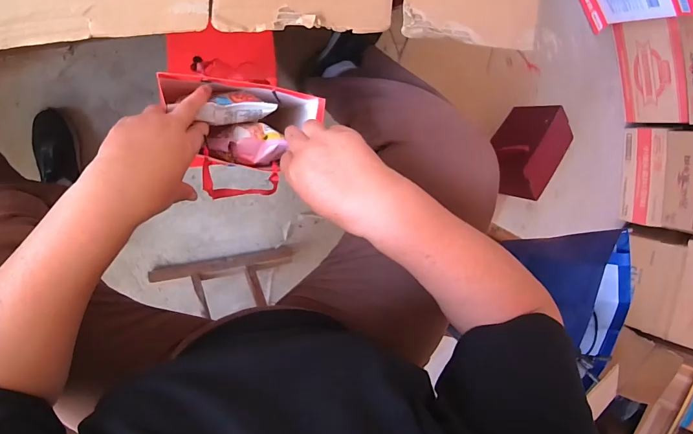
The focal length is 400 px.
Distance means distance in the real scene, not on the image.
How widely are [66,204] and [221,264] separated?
59.4 cm

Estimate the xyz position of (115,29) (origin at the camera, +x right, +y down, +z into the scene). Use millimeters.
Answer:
(-217, -175, 302)

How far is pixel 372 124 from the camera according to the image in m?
0.544

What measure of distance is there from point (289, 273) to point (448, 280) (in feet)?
1.969

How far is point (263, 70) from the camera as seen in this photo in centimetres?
64.7

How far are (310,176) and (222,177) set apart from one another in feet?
1.621

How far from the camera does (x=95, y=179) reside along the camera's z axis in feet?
0.869

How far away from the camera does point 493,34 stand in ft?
1.681

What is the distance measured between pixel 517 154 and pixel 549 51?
0.576 meters

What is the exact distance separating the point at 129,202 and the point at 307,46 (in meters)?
0.623

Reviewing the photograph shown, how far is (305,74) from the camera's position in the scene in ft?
2.557

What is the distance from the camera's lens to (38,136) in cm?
59.3

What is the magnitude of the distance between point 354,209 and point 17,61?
29.11 inches

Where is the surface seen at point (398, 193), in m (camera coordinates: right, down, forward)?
(0.046, -0.019, 0.349)

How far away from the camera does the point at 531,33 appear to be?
55.1 cm

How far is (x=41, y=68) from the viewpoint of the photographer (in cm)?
57.6

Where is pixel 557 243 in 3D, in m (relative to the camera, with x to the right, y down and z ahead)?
(0.354, 0.059, 0.598)

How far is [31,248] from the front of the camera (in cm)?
23.5
